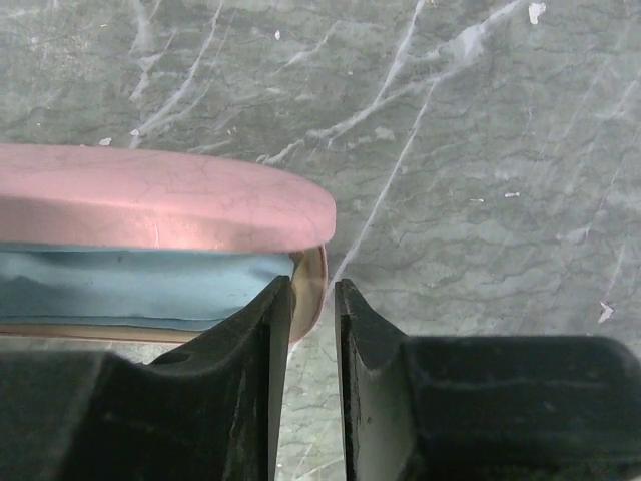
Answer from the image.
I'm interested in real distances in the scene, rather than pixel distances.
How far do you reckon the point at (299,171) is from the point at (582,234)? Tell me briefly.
roughly 13.9 cm

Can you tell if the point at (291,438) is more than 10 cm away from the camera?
yes

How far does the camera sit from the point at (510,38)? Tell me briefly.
Estimated at 17.5 cm.

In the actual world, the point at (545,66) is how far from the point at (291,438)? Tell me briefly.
Roughly 21.2 cm in a straight line.

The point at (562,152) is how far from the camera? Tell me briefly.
Estimated at 18.3 cm.

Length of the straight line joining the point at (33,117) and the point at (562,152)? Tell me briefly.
About 23.6 cm apart.

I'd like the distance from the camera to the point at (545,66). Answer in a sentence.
It's about 17.8 cm away.

